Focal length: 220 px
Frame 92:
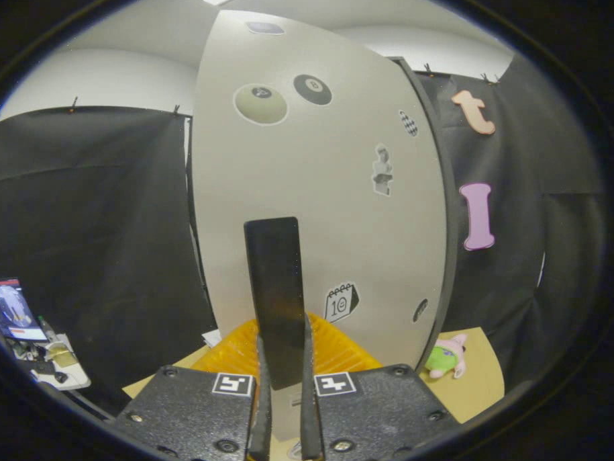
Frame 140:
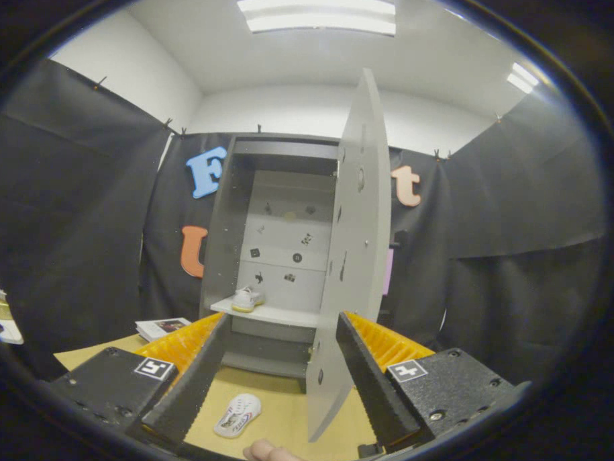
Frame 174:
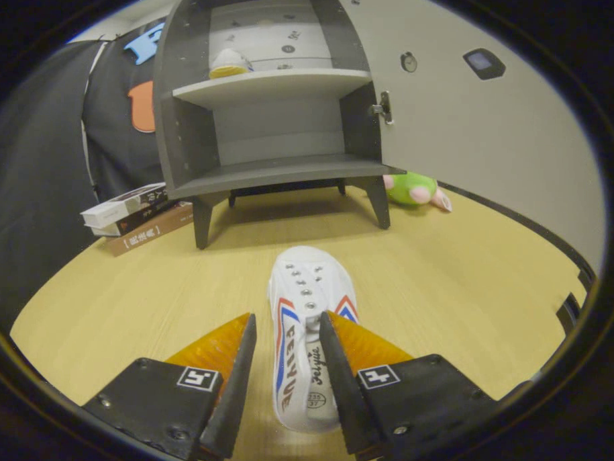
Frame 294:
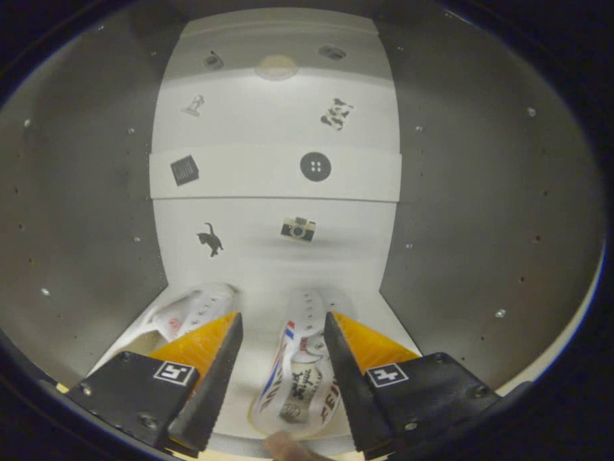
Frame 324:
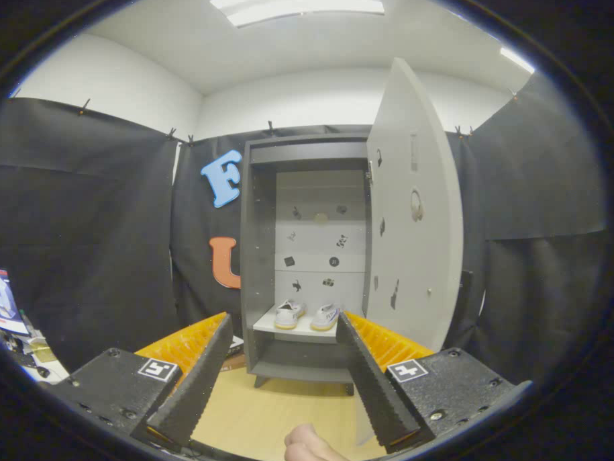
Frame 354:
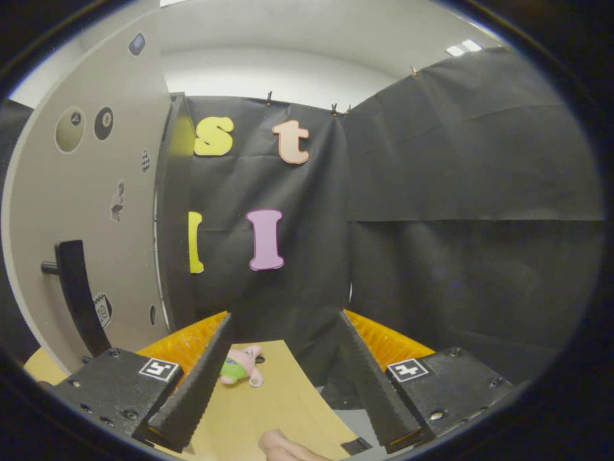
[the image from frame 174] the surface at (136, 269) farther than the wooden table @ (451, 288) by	4.8 cm
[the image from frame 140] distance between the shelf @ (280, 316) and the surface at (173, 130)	80.5 cm
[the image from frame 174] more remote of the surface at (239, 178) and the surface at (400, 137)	the surface at (239, 178)
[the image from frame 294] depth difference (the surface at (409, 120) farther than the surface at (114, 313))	6.8 cm
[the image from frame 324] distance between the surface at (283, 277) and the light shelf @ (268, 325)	30.3 cm
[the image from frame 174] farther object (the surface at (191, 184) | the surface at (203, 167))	the surface at (203, 167)
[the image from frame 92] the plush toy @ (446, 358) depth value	24.4 cm
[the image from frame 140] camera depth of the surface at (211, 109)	123.9 cm
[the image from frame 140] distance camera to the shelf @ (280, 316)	32.2 cm
